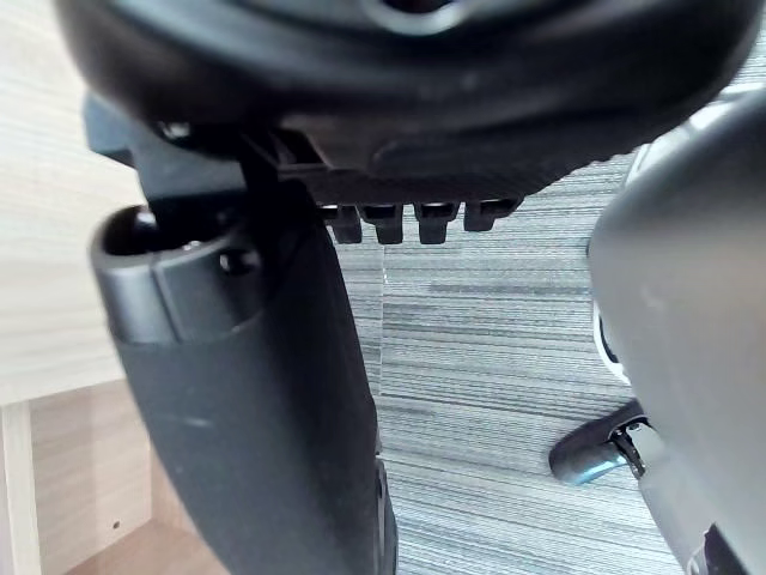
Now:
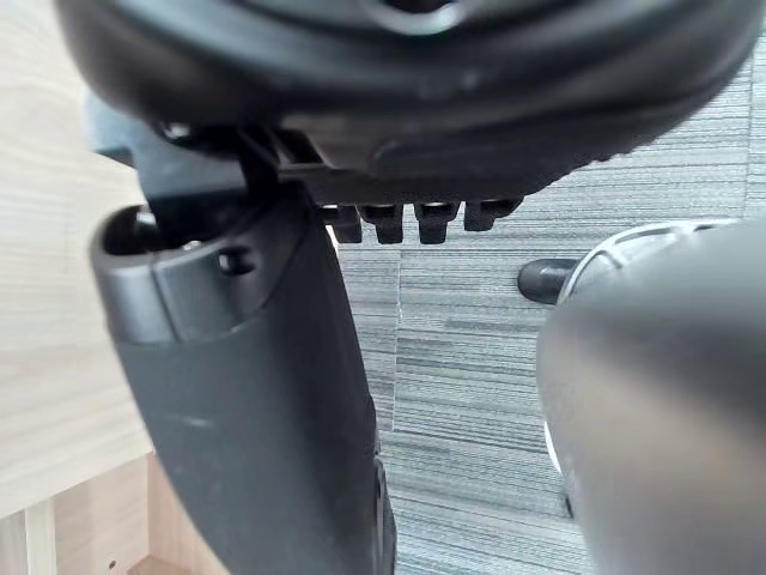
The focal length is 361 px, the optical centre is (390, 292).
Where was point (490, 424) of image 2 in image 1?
[474, 386]
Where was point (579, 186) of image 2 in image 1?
hidden
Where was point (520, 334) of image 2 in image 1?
[504, 296]
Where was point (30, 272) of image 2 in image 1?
[6, 189]
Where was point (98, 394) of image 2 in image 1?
[72, 313]
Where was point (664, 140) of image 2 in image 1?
hidden
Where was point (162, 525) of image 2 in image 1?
[162, 487]
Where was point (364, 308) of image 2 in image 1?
[351, 276]
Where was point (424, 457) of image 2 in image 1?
[410, 419]
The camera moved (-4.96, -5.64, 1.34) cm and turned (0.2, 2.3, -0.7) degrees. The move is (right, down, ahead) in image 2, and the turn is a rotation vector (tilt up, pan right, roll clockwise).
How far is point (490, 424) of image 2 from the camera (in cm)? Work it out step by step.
Match in image 1: (474, 386)
Lens distortion: small
Corrected for the turn = (474, 386) rotated by (-0.2, -2.3, 0.7) degrees = (458, 387)
Disparity in y = 387 − 424 = -37 px
Pixels from centre = 387 − 292 = 95 px
Depth = (focal length × move down − pixels from centre × move ahead) / disparity = (361 × (-5.64) − 95 × 1.34) / (-37) = (-2036.04 − 127.3) / (-37) = -2163.34 / (-37) = 58.5 cm
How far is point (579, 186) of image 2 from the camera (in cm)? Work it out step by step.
Match in image 1: hidden, so can't triangulate
Depth by eye ≈ 54.8 cm
